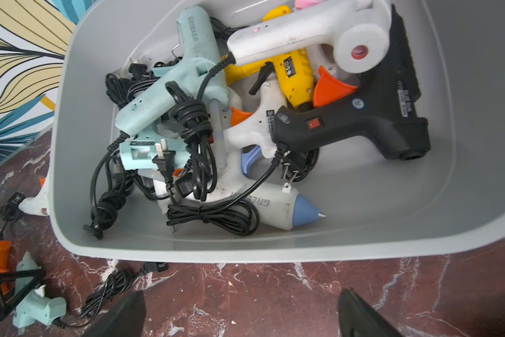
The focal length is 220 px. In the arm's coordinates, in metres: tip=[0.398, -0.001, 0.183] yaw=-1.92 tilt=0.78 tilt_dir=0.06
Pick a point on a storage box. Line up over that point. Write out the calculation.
Storage box: at (441, 203)
Going straight down, the gripper lands at: (295, 261)
Offset right in the image ≈ 0.129 m
Offset up in the image ≈ 0.052 m
Image right, in the arm's axes = (cos(yaw), sin(yaw)) = (cos(-1.92), sin(-1.92)) = (-0.342, -0.940)
Image up, in the arm's axes = (-sin(yaw), cos(yaw)) = (0.940, -0.342)
Move = offset right × image right + offset up × image up = 0.129 × (-0.342, -0.940) + 0.052 × (0.940, -0.342) = (0.005, -0.139) m
Target = tip + move = (0.398, -0.001) + (0.005, -0.139) = (0.403, -0.140) m
Length of the move = √(0.005² + (-0.139)²) = 0.139 m
Lined up already (within 0.02 m)? 0.139 ≥ 0.02, so no
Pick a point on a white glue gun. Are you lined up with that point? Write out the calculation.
White glue gun: at (348, 22)
Going straight down, the gripper lands at: (295, 261)
Offset right in the image ≈ 0.064 m
Offset up in the image ≈ 0.181 m
Image right, in the arm's axes = (cos(yaw), sin(yaw)) = (cos(-1.92), sin(-1.92)) = (-0.342, -0.940)
Image up, in the arm's axes = (-sin(yaw), cos(yaw)) = (0.940, -0.342)
Move = offset right × image right + offset up × image up = 0.064 × (-0.342, -0.940) + 0.181 × (0.940, -0.342) = (0.148, -0.122) m
Target = tip + move = (0.398, -0.001) + (0.148, -0.122) = (0.546, -0.123) m
Length of the move = √(0.148² + (-0.122)²) = 0.192 m
Lined up (within 0.02 m)? 0.192 ≥ 0.02, so no
